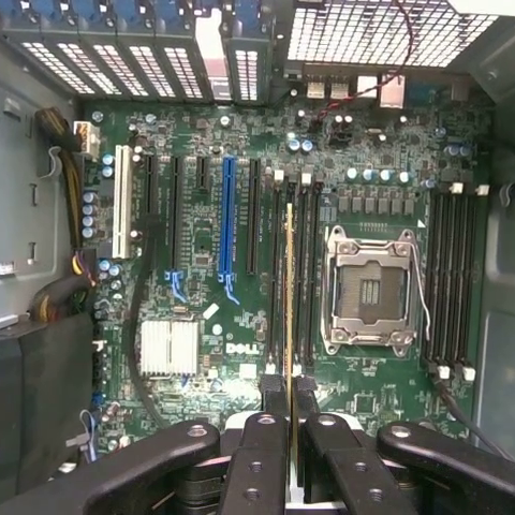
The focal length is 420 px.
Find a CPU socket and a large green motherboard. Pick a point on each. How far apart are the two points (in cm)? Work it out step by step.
CPU socket: at (368, 284), depth ≈ 33.5 cm
Large green motherboard: at (356, 171), depth ≈ 33.3 cm
Difference across the image ≈ 9.0 cm
Depth difference = 33.5 − 33.3 = 0.2 cm
Total distance = √(difference across the image² + depth difference²) = √(9.0² + 0.2²) = 9.0 cm
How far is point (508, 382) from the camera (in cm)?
30.4
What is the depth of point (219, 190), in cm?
33.4
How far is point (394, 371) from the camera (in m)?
0.34
